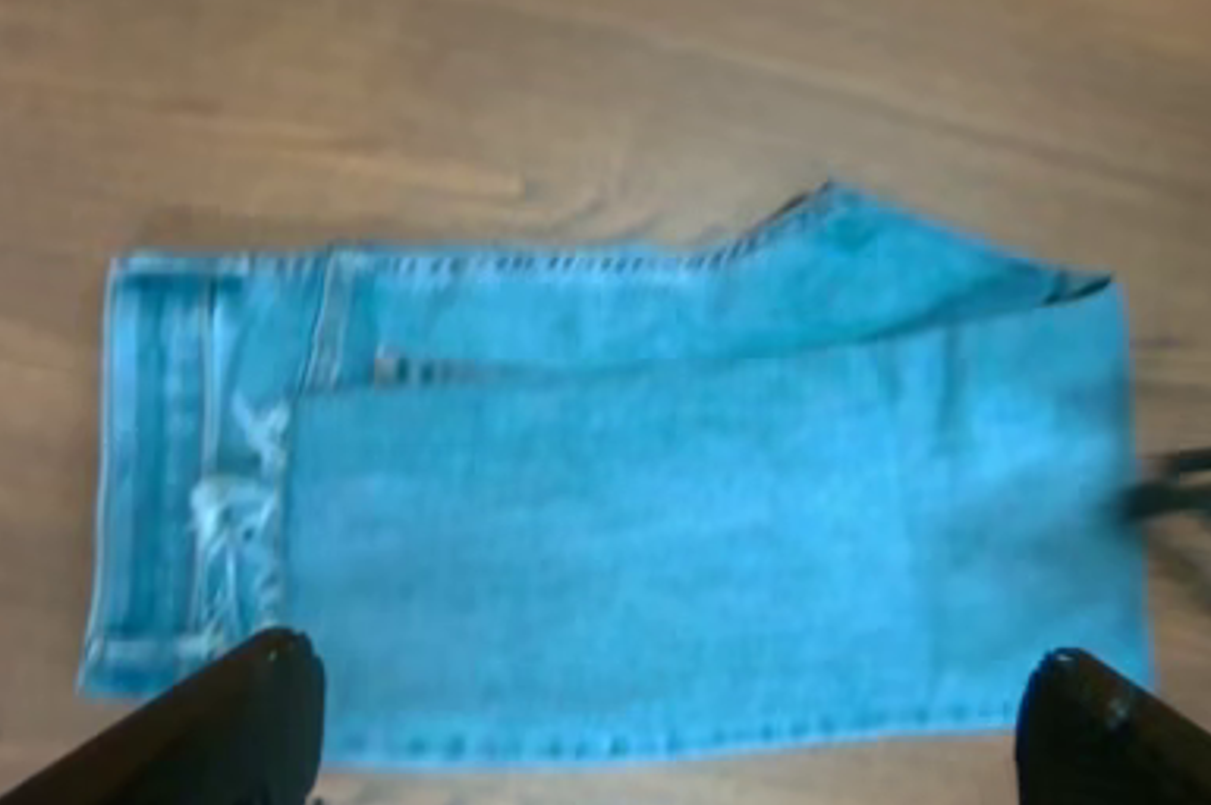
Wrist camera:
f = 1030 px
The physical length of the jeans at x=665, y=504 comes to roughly 49.3 cm.
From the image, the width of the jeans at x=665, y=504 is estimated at 24.0 cm.
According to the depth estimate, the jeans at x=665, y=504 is 47.9 cm from the camera.
